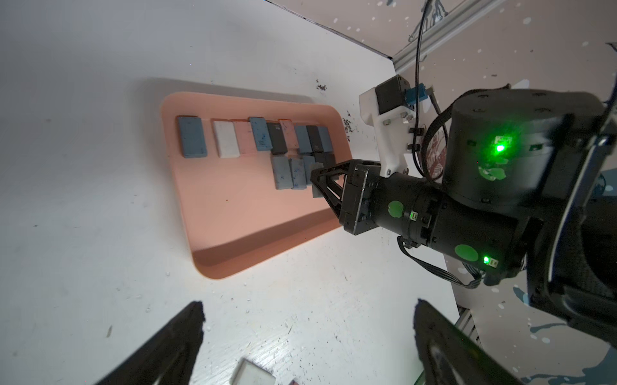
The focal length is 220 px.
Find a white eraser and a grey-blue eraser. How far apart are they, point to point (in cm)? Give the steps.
White eraser: at (228, 147), depth: about 27.5 cm
Grey-blue eraser: at (189, 123), depth: about 25.3 cm
Difference in the image plane: about 4.3 cm
Depth difference = 27.5 - 25.3 = 2.2 cm
Distance = sqrt(difference in the image plane^2 + depth difference^2) = sqrt(4.3^2 + 2.2^2) = 4.8 cm
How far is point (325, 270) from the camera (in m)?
0.342
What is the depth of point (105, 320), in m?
0.188
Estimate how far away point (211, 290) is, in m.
0.241
